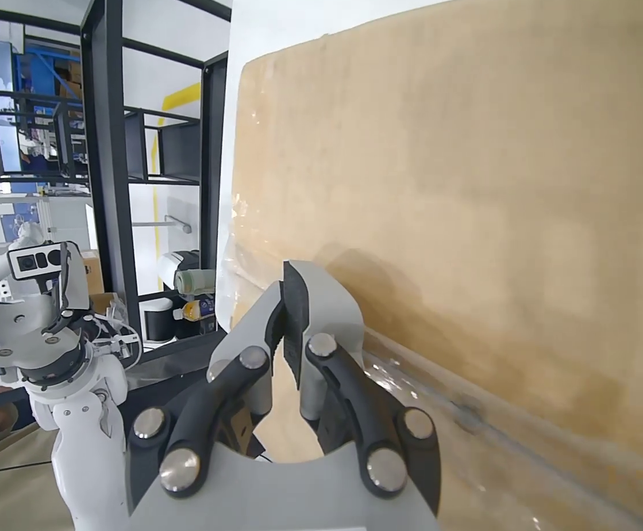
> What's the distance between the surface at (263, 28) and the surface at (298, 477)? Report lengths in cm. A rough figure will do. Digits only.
49
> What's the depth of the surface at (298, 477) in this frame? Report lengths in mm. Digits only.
60
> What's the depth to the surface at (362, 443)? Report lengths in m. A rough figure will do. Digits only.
0.06
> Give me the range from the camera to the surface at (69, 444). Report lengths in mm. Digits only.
292
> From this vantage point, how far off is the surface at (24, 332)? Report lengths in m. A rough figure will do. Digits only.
0.21
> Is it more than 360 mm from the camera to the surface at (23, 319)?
no
